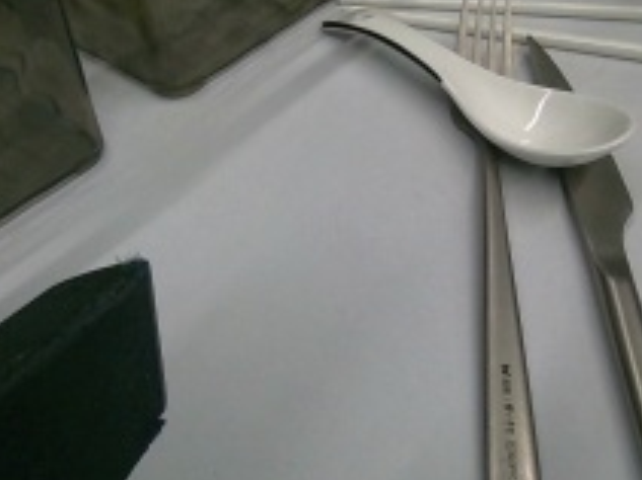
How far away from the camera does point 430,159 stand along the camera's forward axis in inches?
8.81

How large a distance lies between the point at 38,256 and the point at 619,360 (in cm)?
16.4

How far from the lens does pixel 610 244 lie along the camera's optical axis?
192mm

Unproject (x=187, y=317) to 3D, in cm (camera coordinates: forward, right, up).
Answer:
(18.5, -3.5, -2.1)

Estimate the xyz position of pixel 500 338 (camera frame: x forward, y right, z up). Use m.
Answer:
(0.174, 0.049, -0.027)

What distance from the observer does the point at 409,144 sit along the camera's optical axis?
22.9 centimetres

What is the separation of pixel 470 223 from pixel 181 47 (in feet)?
0.376

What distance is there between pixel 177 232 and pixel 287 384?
0.062 m

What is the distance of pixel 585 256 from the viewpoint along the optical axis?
19.3 cm

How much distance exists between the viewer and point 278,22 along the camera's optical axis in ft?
0.872

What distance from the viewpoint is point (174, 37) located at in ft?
0.753

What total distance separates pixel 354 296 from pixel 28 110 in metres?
0.103

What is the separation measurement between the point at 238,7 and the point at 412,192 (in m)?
0.095

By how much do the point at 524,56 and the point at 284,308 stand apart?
0.509 ft

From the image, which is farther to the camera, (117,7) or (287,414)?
(117,7)

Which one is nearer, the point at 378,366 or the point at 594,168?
the point at 378,366

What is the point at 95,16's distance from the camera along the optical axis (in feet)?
0.785

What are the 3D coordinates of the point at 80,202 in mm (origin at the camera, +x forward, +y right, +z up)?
(213, -71, 12)

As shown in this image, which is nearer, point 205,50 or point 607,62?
point 205,50

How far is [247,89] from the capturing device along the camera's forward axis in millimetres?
249

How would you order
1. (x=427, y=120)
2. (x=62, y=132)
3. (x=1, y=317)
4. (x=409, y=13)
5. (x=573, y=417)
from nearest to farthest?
(x=573, y=417) → (x=1, y=317) → (x=62, y=132) → (x=427, y=120) → (x=409, y=13)

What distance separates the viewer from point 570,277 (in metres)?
0.189

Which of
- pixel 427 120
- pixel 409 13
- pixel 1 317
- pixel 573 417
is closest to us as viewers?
pixel 573 417
